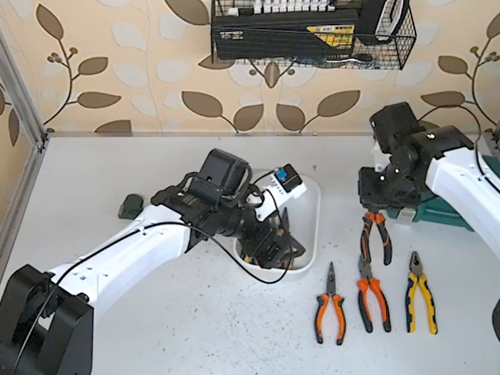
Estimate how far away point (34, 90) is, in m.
1.165
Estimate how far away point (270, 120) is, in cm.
123.7
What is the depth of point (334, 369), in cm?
87.0
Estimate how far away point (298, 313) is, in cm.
93.5
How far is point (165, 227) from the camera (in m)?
0.592
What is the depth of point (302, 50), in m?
0.874
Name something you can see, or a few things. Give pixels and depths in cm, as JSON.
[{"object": "orange long nose pliers", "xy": [323, 299], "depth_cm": 93.7}, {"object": "orange combination pliers", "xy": [366, 281], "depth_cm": 96.2}, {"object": "black yellow tool in basket", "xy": [344, 24], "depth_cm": 82.5}]
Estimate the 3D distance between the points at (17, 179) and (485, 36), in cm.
113.2
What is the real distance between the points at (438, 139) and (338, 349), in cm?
44.0
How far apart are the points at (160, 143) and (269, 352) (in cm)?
59.9
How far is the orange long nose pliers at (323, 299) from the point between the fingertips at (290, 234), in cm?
18.3
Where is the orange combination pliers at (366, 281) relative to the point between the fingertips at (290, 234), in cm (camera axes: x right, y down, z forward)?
16.4, 10.5, 12.2
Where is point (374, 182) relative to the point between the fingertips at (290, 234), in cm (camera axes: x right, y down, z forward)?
14.0, -9.0, -1.8
